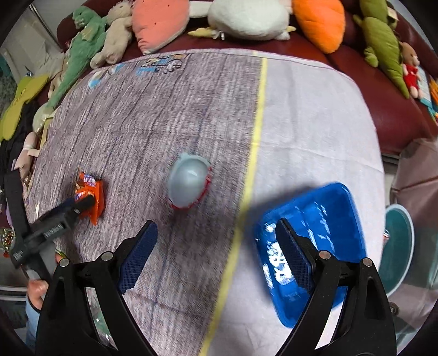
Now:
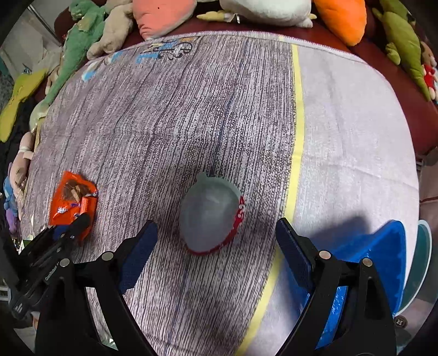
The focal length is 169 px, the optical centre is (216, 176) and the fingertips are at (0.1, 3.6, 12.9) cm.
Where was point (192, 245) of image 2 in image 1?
[176, 202]
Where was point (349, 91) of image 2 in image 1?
[308, 93]
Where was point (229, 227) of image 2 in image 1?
[202, 187]
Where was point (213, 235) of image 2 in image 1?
[191, 194]
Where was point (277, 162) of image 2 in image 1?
[240, 147]
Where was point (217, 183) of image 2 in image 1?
[194, 159]
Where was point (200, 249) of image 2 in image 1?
[182, 205]
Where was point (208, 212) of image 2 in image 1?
[187, 177]
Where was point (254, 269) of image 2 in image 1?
[223, 225]
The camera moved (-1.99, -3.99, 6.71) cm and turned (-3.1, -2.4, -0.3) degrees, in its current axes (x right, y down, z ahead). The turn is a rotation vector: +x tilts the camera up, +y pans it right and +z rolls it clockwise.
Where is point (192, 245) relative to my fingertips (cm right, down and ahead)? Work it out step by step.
Match in image 1: (176, 202)
Lens distortion: small
With the camera's turn undone = (176, 202) rotated by (3.1, 2.4, 0.3) degrees = (184, 192)
Disparity in y = 192 - 245 = -53 px
Pixels from centre = 192 - 176 = 16 px
Depth = (focal length * move down - pixels from centre * move ahead) / disparity = (169 * (-3.99) - 16 * 6.71) / (-53) = (-674.31 - 107.36) / (-53) = -781.67 / (-53) = 14.7 cm
Right of the camera ~ -2.2 cm
Down from the camera ~ 6.4 cm
Offset = (right, down, depth) - fingertips = (-2.2, 6.4, 14.7) - (0.1, 3.6, 12.9) = (-2.3, 2.8, 1.8) cm
Between the fingers? no
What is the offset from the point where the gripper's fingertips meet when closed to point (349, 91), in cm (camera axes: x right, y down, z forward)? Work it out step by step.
Match in image 1: (308, 93)
Lens distortion: too large to triangulate
Depth ~ 17.2 cm
Right of the camera ~ 20.3 cm
Down from the camera ~ -12.9 cm
Offset = (right, down, depth) - fingertips = (20.3, -12.9, 17.2) - (0.1, 3.6, 12.9) = (20.2, -16.5, 4.3) cm
Between the fingers? no
